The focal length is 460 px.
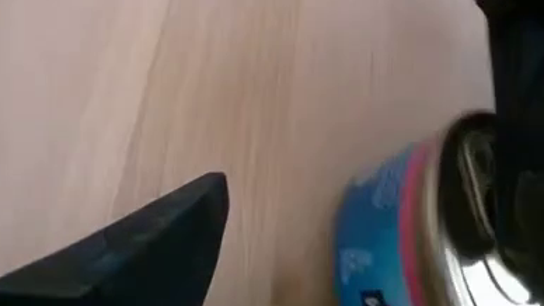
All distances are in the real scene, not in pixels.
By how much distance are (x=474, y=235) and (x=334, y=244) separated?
4.5 centimetres

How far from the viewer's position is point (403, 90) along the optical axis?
0.185 meters

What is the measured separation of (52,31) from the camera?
0.126m

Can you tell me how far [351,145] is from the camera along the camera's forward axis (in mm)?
161

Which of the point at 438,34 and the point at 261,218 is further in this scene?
the point at 438,34

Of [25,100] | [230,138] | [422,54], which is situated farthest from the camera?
[422,54]

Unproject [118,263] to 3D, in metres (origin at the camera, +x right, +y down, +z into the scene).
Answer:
(-0.022, 0.016, 0.070)

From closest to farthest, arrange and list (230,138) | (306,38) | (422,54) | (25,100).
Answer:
(25,100), (230,138), (306,38), (422,54)

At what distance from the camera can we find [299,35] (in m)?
0.168

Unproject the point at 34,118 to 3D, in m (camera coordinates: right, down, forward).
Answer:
(-0.057, -0.009, 0.117)

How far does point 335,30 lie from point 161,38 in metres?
0.071

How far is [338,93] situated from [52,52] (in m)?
0.092

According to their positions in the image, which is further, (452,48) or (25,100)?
(452,48)

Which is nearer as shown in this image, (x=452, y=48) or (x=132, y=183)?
(x=132, y=183)

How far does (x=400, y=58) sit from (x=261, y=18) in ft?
0.220

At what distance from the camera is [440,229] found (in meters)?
0.109

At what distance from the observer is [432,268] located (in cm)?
10.8

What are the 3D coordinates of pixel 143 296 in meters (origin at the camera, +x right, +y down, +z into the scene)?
(-0.020, 0.022, 0.076)

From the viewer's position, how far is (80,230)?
4.45 inches

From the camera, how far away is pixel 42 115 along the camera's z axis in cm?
11.8

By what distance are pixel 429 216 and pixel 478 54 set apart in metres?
0.148

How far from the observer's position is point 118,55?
5.21 inches

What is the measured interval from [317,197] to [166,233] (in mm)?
74
